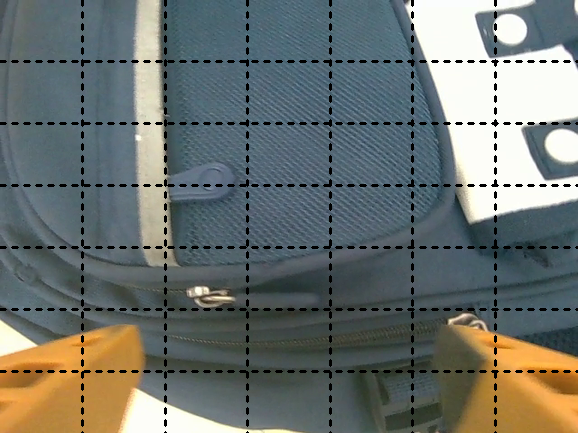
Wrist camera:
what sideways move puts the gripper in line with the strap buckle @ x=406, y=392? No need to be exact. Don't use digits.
Forty-seven millimetres right.
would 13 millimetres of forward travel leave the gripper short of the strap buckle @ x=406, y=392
Yes.
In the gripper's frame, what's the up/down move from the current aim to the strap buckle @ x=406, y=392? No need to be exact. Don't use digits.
Fifty-five millimetres down.
